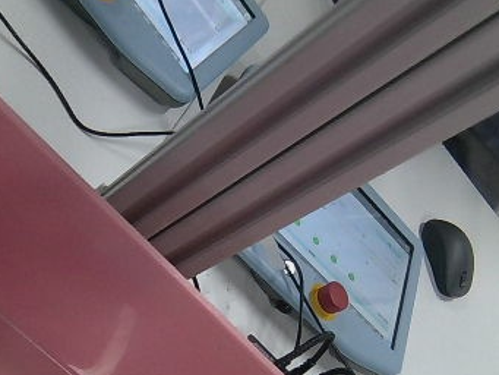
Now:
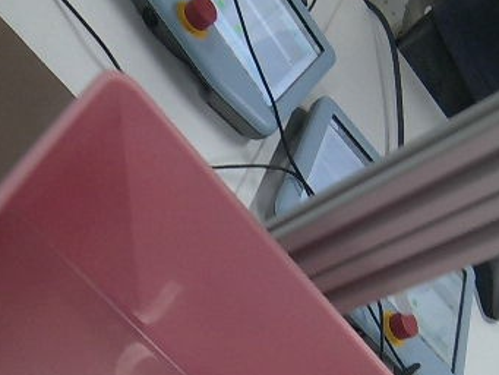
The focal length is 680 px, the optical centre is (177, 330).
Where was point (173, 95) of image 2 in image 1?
[77, 59]
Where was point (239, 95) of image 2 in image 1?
[147, 58]
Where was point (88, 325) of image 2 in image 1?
out of view
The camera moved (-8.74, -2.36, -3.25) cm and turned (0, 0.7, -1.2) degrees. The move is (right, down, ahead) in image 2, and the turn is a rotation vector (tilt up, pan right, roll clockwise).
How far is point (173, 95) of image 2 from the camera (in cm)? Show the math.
Match in image 1: (77, 59)
Lens distortion: small
Without the rotation = (77, 59) rotated by (0, -0.7, 1.2) degrees = (74, 56)
Parallax in x = 74 - 173 = -99 px
Pixels from centre = 74 - 177 = -103 px
Depth = (focal length × move right - pixels from centre × move ahead) / parallax = (680 × (-8.74) - (-103) × (-3.25)) / (-99) = (-5943.2 - 334.75) / (-99) = -6277.95 / (-99) = 63.4 cm
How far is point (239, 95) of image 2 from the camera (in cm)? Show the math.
Match in image 1: (147, 58)
Lens distortion: small
Without the rotation = (147, 58) rotated by (0, -0.7, 1.2) degrees = (144, 57)
Parallax in x = 144 - 239 = -95 px
Pixels from centre = 144 - 177 = -33 px
Depth = (focal length × move right - pixels from centre × move ahead) / parallax = (680 × (-8.74) - (-33) × (-3.25)) / (-95) = (-5943.2 - 107.25) / (-95) = -6050.45 / (-95) = 63.7 cm
